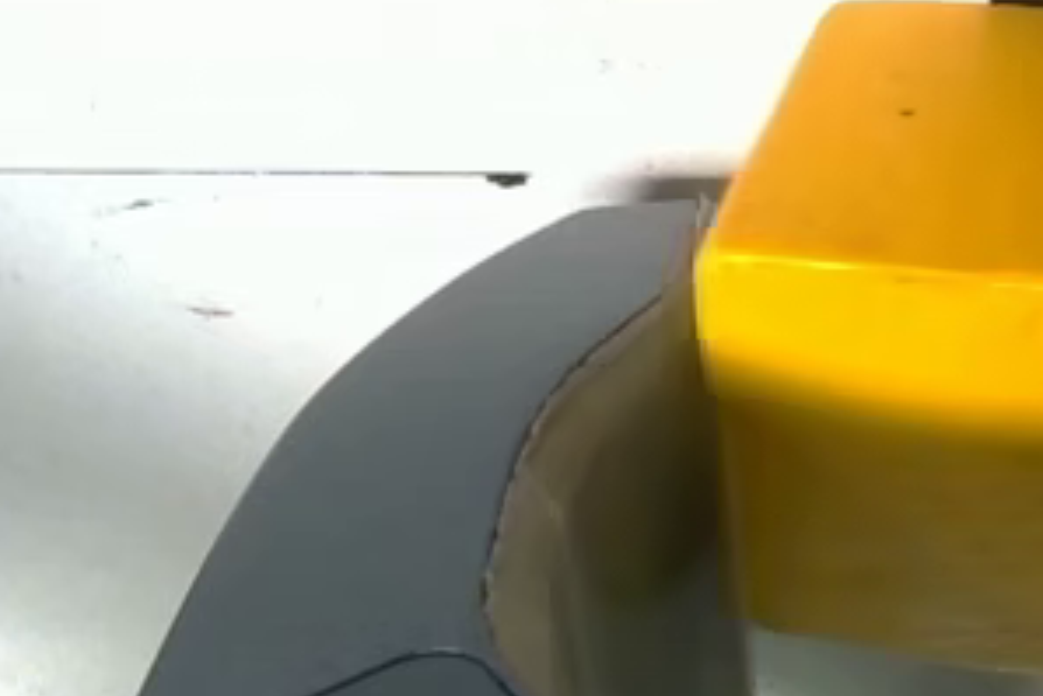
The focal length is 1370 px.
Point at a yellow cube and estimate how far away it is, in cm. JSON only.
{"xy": [1002, 271], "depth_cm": 9.0}
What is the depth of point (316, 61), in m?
0.145
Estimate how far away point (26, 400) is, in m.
0.199
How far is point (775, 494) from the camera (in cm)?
10.6
